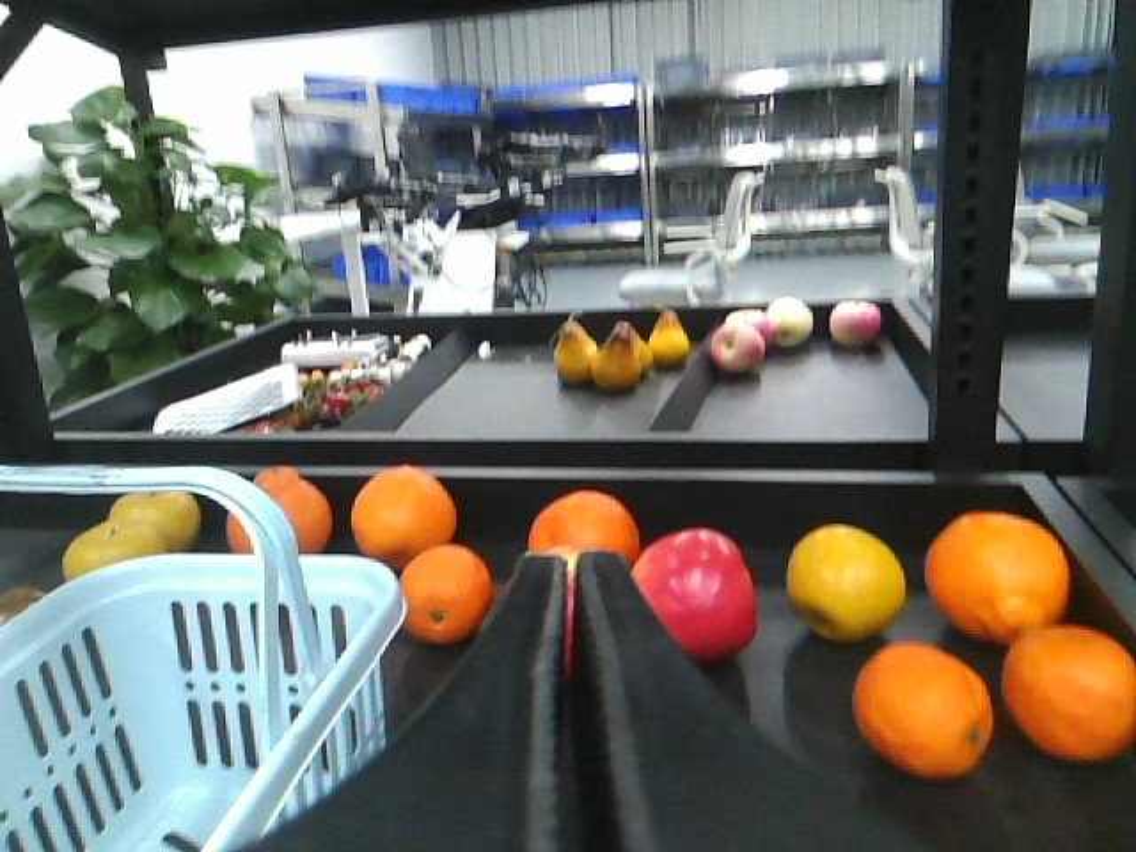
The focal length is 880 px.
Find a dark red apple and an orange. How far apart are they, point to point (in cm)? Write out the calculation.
Dark red apple: pixel (693, 575), depth ≈ 59.4 cm
Orange: pixel (996, 568), depth ≈ 59.9 cm
Difference across the image ≈ 20.4 cm
Depth difference = 59.9 − 59.4 = 0.5 cm
Total distance = √(difference across the image² + depth difference²) = √(20.4² + 0.5²) = 20.4 cm
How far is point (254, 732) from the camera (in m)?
0.52
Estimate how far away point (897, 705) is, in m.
0.49
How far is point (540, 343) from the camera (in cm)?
160.5
